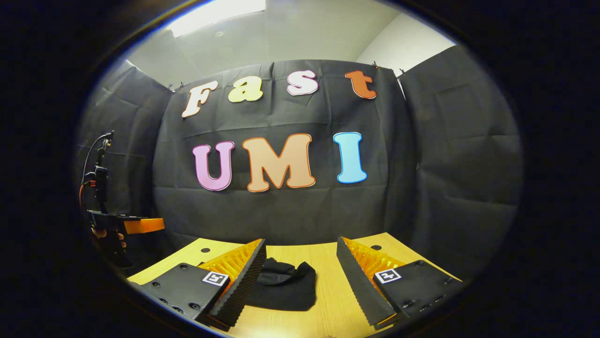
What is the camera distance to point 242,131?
0.780m

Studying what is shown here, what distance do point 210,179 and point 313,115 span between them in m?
0.704

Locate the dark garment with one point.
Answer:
(283, 287)

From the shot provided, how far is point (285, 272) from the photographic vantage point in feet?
1.536

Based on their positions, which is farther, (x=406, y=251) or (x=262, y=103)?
(x=262, y=103)

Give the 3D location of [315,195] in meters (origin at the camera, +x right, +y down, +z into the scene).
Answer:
(0.097, 0.066, 0.788)

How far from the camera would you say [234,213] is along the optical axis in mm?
793

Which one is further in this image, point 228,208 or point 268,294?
point 228,208

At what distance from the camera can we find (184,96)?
29.59 inches

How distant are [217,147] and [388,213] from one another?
1.076 meters

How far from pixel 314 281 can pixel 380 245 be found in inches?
15.65

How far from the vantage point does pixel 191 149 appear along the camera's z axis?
0.767 meters

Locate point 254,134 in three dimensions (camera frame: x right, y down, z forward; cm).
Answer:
(-22.5, -30.5, 78.0)

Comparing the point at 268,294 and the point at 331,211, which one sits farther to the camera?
the point at 331,211

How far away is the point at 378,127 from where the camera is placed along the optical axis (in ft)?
2.472

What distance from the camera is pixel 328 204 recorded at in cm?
78.7

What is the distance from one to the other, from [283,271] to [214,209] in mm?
561

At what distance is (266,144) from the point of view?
2.553ft
